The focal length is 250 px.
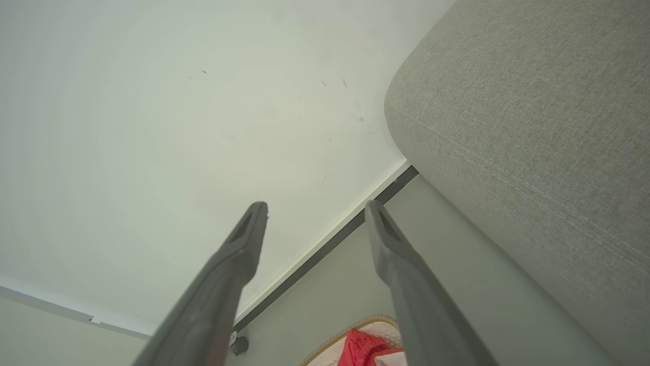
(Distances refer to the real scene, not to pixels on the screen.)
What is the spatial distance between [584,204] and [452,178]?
0.483 ft

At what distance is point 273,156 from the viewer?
629 mm

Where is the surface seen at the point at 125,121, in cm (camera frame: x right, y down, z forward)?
(-45.4, -18.3, 53.3)

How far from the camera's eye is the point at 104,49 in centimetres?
45.2

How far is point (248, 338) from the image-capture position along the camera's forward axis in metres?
0.963

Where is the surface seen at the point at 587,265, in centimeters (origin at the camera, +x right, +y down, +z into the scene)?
(17.9, 4.3, 15.9)

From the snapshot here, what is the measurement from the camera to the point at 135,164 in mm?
591

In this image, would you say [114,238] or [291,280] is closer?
[114,238]

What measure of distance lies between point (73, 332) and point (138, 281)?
0.248m

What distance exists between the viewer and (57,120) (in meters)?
0.505

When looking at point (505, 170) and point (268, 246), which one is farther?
point (268, 246)

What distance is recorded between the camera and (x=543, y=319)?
0.371 meters

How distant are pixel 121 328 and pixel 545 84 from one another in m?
1.252

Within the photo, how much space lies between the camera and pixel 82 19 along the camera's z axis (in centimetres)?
41.8

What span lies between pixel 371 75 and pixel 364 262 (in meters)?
0.492

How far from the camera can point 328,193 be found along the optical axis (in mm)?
714

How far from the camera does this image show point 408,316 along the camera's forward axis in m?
0.066

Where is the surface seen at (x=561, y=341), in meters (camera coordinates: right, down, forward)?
(0.349, 0.208, 0.343)

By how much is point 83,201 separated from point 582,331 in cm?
107.0

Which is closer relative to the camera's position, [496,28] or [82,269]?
[496,28]

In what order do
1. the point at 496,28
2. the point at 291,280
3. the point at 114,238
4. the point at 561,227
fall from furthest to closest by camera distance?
the point at 291,280 > the point at 114,238 > the point at 496,28 > the point at 561,227

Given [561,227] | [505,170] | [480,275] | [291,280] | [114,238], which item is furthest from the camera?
[291,280]

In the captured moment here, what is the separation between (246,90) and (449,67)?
1.357 feet
